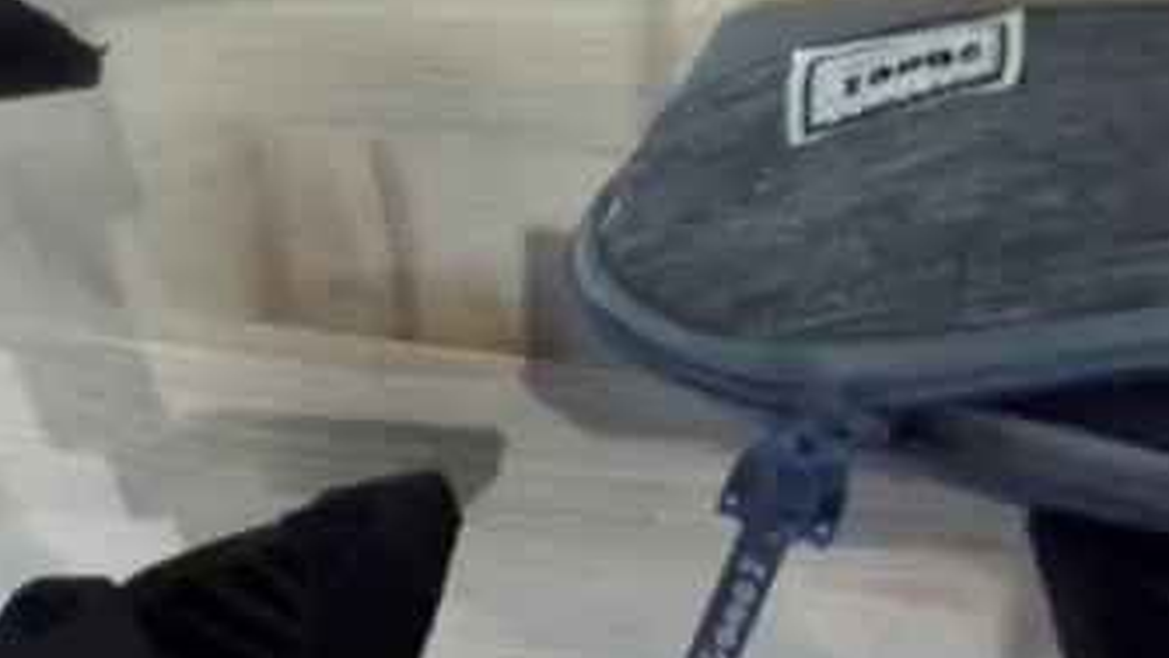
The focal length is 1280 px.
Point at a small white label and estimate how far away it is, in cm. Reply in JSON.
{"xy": [887, 71], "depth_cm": 19.6}
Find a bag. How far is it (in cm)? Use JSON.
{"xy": [981, 236], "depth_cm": 16.7}
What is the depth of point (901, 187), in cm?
17.9
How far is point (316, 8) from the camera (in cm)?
26.5
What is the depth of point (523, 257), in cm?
27.3
